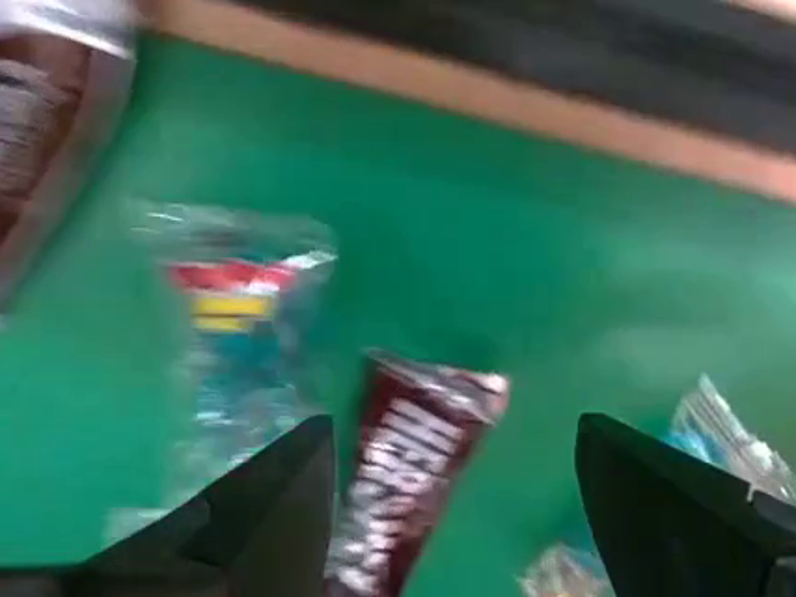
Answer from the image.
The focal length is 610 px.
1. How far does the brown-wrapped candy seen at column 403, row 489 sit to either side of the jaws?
0.5 inches left
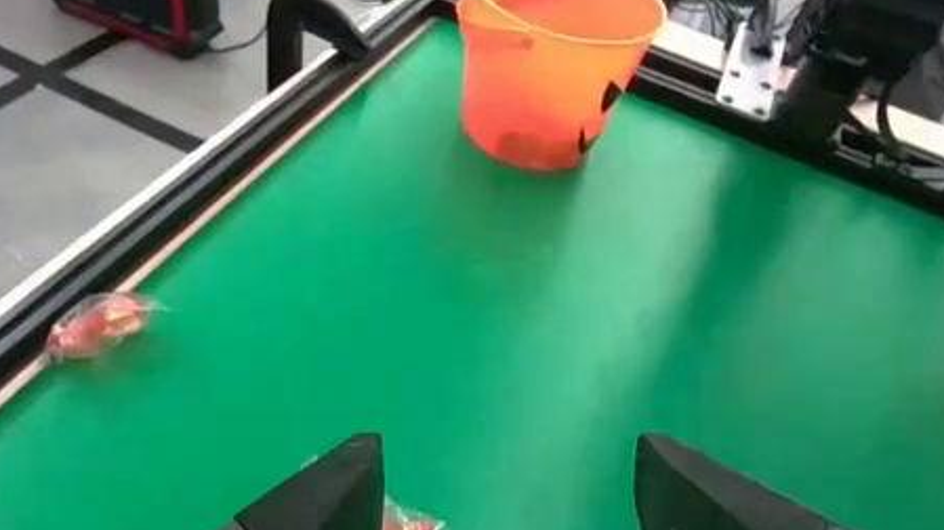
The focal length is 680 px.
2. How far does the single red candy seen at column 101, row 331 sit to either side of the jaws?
7.8 inches left
